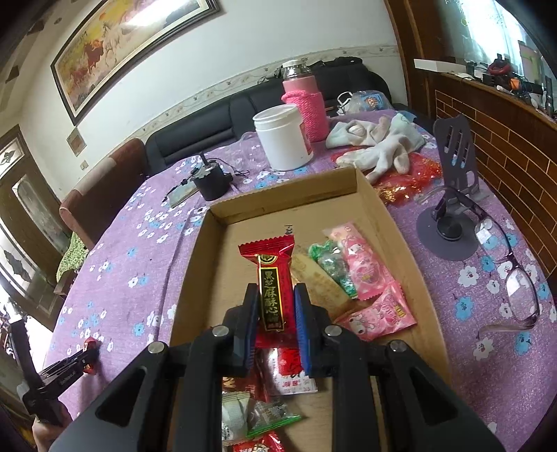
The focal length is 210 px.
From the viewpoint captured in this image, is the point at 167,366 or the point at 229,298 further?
the point at 229,298

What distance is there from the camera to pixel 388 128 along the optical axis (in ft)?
0.951

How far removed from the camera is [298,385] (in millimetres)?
124

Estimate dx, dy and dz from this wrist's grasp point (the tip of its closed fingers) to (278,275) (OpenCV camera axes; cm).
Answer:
(0.0, -1.3, -1.0)

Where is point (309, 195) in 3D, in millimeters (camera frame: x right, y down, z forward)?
(42, -50, 272)

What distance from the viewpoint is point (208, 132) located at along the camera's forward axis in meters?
1.329

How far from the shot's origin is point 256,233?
273 mm

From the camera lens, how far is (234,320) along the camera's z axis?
8.7 centimetres

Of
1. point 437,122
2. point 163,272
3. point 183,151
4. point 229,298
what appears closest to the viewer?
point 437,122

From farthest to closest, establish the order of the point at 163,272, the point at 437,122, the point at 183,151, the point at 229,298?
the point at 183,151
the point at 163,272
the point at 229,298
the point at 437,122

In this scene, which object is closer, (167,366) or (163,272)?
(167,366)

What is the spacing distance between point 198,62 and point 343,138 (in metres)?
1.563

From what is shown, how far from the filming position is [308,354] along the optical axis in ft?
0.226

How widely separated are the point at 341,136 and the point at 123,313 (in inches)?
18.92

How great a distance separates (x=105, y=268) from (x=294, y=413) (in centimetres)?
47.8

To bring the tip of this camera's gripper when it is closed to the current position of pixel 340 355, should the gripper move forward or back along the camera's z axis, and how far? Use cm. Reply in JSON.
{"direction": "back", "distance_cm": 6.6}

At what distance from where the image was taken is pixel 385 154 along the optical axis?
268mm

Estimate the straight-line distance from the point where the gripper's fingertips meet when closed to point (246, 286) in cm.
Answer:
10.0

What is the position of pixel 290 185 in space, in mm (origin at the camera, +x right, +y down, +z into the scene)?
(18, -61, 264)

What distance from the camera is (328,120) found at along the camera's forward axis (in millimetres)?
453

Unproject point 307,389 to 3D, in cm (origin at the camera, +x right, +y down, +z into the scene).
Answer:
(2.2, 11.1, 12.2)

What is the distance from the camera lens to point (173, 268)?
283 millimetres

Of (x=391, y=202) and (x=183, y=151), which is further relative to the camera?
(x=183, y=151)

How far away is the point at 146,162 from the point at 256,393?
6.245 ft

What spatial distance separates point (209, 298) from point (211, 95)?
166.1 centimetres

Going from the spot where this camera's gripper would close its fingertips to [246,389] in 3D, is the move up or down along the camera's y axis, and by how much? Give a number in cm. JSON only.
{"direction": "down", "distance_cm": 7.1}

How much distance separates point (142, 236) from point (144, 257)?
8.9 cm
